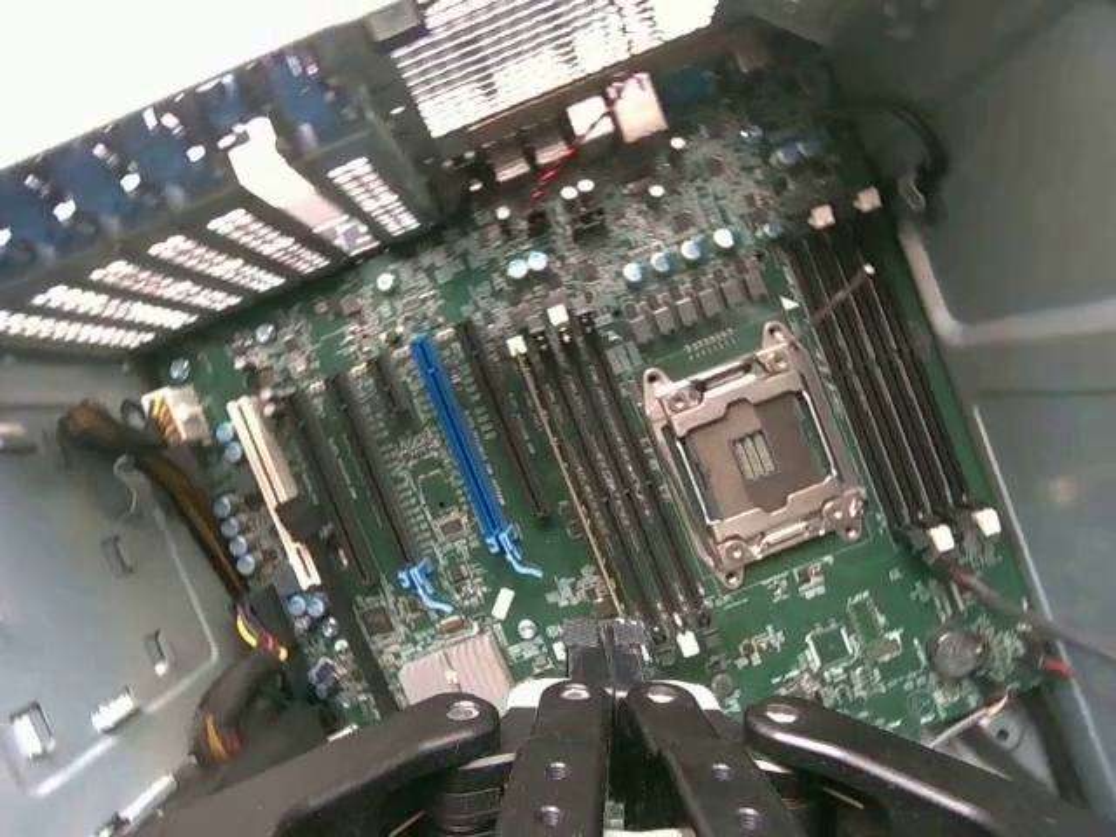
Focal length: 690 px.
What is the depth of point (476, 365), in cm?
29.0
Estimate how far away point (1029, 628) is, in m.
0.297
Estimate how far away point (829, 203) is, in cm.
29.1
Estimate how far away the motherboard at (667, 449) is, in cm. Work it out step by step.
Actual span ≈ 30.5 cm
Endpoints: (286, 610), (932, 338)
Span in pixels = √((932 - 286)² + (610 - 338)²) = 701 px
Depth = focal length · actual span / span in pixels = 690 · 30.5 / 701 = 30.0 cm
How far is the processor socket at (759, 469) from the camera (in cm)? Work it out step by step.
Actual span ≈ 8.3 cm
Endpoints: (720, 367), (789, 546)
Span in pixels = √((789 - 720)² + (546 - 367)²) = 192 px
Depth = focal length · actual span / span in pixels = 690 · 8.3 / 192 = 29.8 cm
